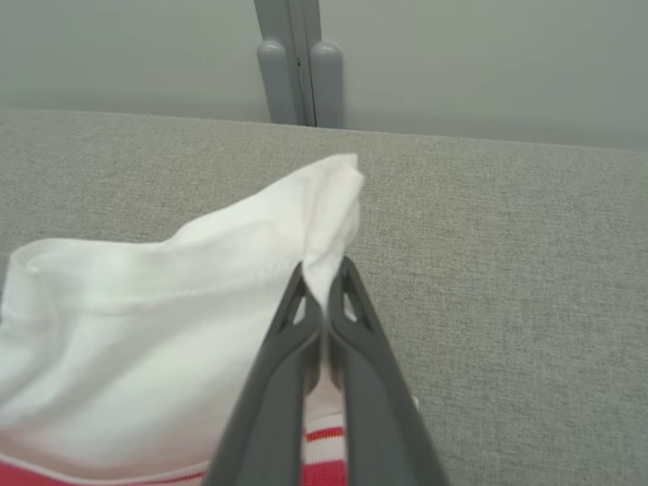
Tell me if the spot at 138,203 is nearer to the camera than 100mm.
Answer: nope
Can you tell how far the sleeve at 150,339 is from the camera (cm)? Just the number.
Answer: 11.7
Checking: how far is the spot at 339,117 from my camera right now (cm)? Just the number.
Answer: 59.3
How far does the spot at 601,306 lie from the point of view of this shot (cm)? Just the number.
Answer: 20.1
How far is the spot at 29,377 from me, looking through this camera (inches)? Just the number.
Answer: 4.3
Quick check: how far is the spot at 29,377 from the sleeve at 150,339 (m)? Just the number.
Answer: 0.034
